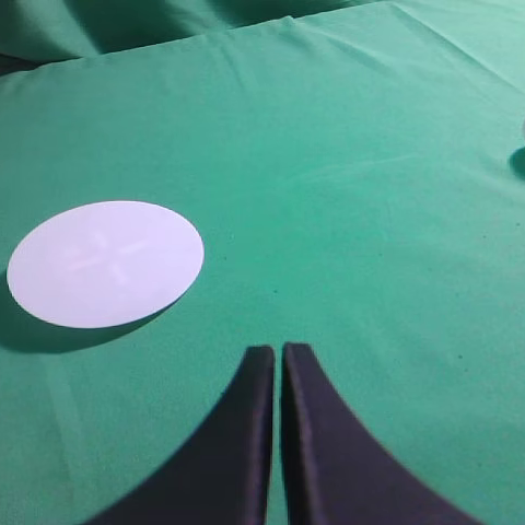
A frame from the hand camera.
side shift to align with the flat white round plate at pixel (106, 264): Left 4.2 inches.
